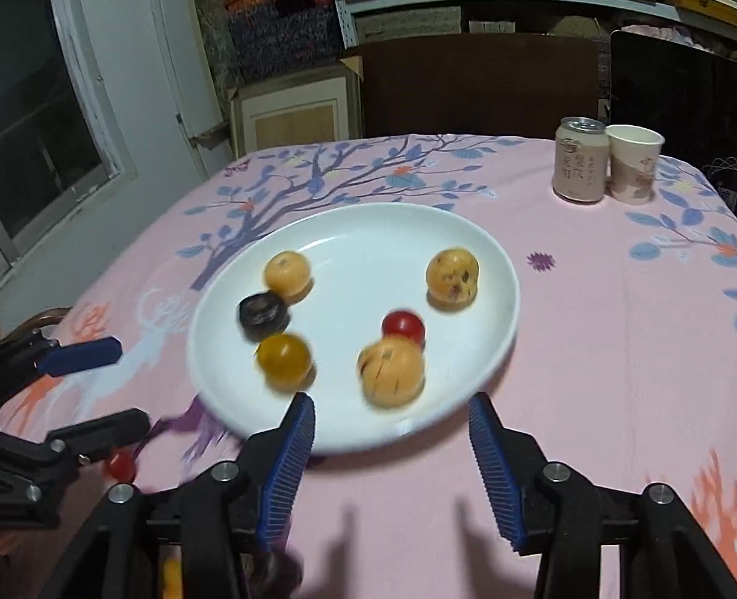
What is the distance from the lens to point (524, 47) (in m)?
0.915

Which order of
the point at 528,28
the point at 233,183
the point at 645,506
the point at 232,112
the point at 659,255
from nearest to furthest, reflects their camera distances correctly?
the point at 645,506 < the point at 659,255 < the point at 233,183 < the point at 528,28 < the point at 232,112

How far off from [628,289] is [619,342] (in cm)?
6.3

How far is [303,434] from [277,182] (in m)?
0.510

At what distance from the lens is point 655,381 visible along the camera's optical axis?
0.632 feet

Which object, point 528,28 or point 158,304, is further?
point 528,28

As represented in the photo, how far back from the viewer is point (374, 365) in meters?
0.214

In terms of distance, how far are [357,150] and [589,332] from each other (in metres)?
0.476

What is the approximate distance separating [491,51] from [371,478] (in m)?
1.263

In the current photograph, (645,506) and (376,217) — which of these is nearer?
(645,506)

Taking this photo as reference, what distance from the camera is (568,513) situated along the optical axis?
58mm

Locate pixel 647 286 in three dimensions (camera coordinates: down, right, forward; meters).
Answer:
(-0.013, 0.241, 0.256)

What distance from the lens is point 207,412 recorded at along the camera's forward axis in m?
0.260

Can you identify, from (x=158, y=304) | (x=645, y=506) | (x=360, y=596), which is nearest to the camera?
(x=645, y=506)

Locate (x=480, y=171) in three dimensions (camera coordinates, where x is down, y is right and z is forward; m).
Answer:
(-0.168, 0.144, 0.451)

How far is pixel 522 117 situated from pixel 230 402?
1233mm

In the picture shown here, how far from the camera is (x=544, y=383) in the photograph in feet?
0.726

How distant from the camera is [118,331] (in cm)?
35.4

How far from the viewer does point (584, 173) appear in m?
0.342

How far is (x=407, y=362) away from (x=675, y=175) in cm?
49.4

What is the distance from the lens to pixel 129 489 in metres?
0.065

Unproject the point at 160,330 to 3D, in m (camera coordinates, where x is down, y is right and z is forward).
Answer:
(0.031, -0.222, 0.349)

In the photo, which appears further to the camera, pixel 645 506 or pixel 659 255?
pixel 659 255
